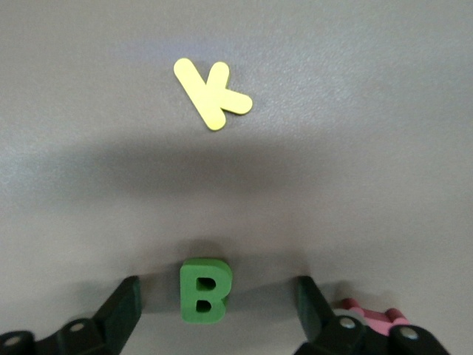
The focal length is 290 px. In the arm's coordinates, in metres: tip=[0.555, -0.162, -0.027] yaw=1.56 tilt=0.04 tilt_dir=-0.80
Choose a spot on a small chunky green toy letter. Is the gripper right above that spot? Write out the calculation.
Small chunky green toy letter: at (205, 277)
Where the gripper would land: (219, 282)
Gap right in the image ≈ -0.004 m
Gap up in the image ≈ 0.015 m
Image right, in the arm's axes = (cos(yaw), sin(yaw)) = (cos(1.56), sin(1.56)) = (0.011, 1.000)
Image up, in the arm's axes = (-sin(yaw), cos(yaw)) = (-1.000, 0.011)
Move = gap right × image right + gap up × image up = -0.004 × (0.011, 1.000) + 0.015 × (-1.000, 0.011) = (-0.015, -0.004) m
Goal = tip + move = (0.555, -0.162) + (-0.015, -0.004) = (0.540, -0.166) m
Distance to move = √((-0.015)² + (-0.004)²) = 0.016 m
Lined up (within 0.02 m)? 0.016 < 0.02, so yes
